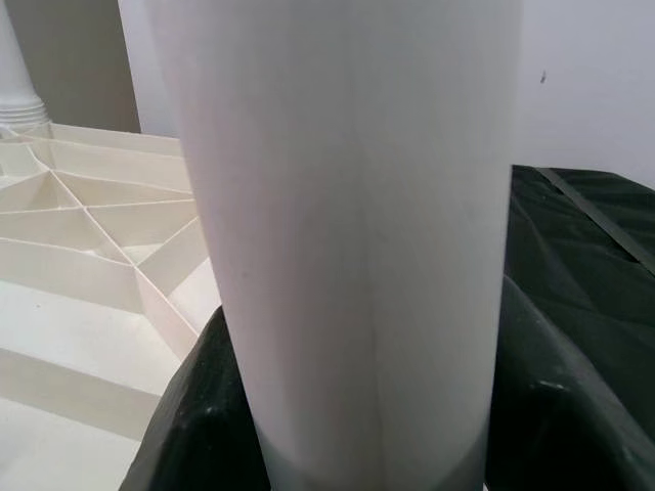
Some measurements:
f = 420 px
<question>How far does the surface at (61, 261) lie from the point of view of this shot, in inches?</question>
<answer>Maybe 8.6 inches.</answer>
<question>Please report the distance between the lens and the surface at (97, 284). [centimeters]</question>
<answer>I'd estimate 21.1 centimeters.</answer>
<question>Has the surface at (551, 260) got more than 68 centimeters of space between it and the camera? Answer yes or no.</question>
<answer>no</answer>
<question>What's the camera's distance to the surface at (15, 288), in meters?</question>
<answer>0.211 meters, roughly.</answer>
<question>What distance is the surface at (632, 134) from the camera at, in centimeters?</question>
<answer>Its depth is about 44.4 centimeters.</answer>
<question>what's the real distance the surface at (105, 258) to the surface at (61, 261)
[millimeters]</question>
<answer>About 23 millimeters.</answer>
